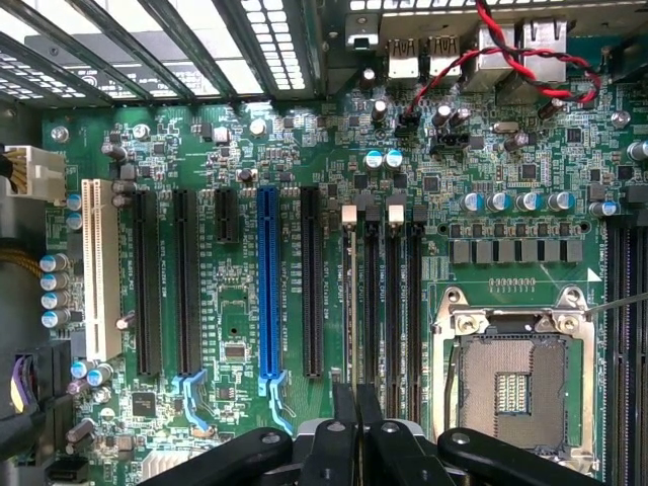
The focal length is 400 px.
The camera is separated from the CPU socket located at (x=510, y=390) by 188 mm.
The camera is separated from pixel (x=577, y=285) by 186 mm.
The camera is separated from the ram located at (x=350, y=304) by 186 mm.
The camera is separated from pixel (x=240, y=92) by 184 mm.
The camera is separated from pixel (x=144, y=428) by 199 mm.
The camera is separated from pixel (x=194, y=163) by 194 mm.
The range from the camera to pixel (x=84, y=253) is 183 mm.
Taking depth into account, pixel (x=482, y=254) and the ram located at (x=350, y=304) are 65 mm apart.
